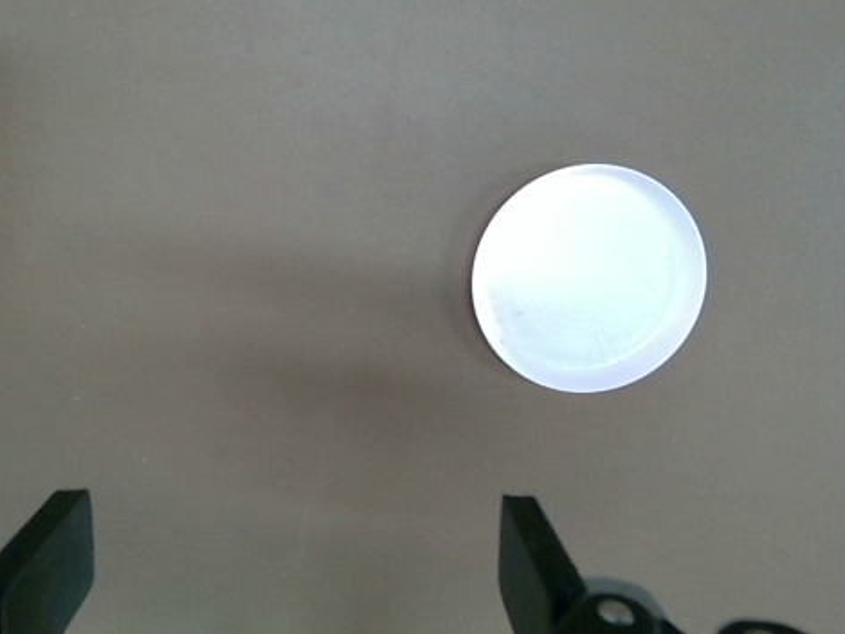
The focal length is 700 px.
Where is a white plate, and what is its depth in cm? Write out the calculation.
Location: (590, 269)
Edge pixels: (472, 278), (705, 278)
Apparent size = 705 - 472 = 233 px
Real size ≈ 18.6 cm
Depth = focal length × real size / apparent size = 700 × 18.6 / 233 = 55.9 cm
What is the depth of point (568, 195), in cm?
55.4
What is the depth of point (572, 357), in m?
0.576
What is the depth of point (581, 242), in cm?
56.1
